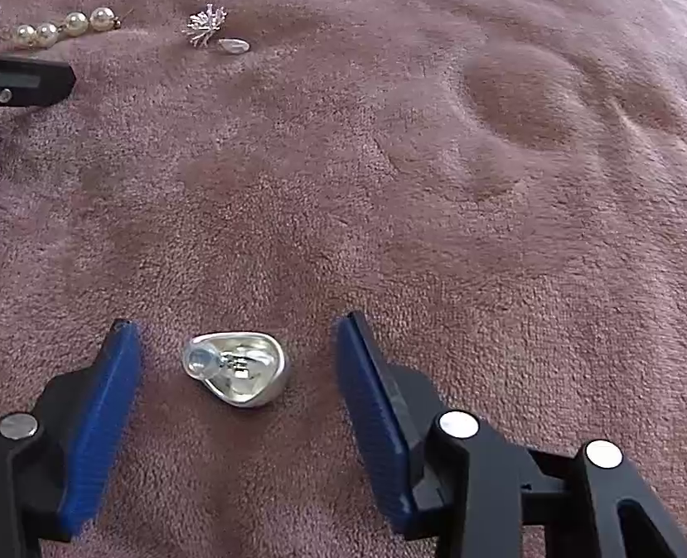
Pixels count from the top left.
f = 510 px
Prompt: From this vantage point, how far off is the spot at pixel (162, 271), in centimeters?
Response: 13.4

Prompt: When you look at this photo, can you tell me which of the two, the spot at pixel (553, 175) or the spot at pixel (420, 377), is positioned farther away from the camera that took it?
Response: spot at pixel (553, 175)

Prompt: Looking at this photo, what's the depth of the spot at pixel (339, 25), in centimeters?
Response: 19.9

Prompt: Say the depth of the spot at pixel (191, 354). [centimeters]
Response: 12.0

